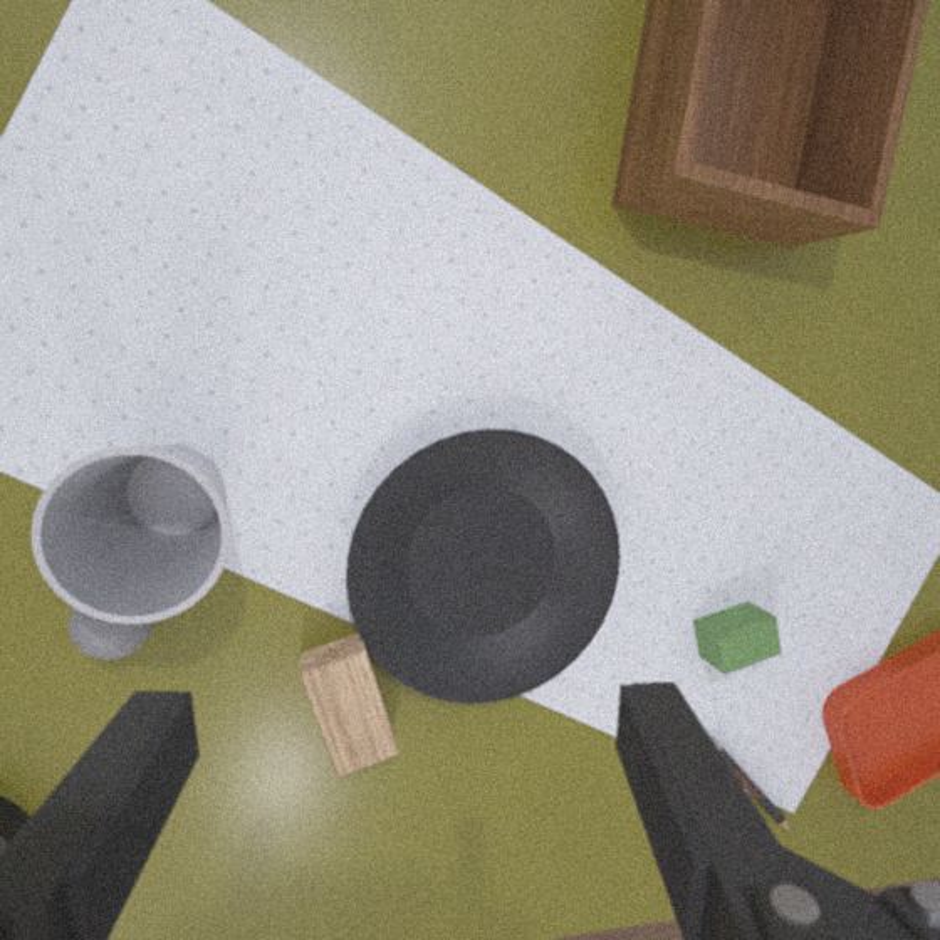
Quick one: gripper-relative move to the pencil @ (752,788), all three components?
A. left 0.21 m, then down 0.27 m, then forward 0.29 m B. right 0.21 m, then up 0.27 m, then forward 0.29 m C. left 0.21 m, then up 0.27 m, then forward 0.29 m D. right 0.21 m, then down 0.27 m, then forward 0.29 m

D. right 0.21 m, then down 0.27 m, then forward 0.29 m

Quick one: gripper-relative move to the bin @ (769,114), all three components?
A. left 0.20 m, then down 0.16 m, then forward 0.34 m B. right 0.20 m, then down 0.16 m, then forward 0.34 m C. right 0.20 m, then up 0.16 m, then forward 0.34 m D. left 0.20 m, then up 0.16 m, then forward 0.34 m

C. right 0.20 m, then up 0.16 m, then forward 0.34 m

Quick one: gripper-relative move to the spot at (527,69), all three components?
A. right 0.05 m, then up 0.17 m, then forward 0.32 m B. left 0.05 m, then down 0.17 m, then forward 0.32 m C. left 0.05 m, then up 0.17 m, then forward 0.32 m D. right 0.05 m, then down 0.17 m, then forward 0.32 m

A. right 0.05 m, then up 0.17 m, then forward 0.32 m

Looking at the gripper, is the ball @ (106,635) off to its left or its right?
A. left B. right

A. left

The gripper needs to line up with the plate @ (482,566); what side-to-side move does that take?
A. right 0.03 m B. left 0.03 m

A. right 0.03 m

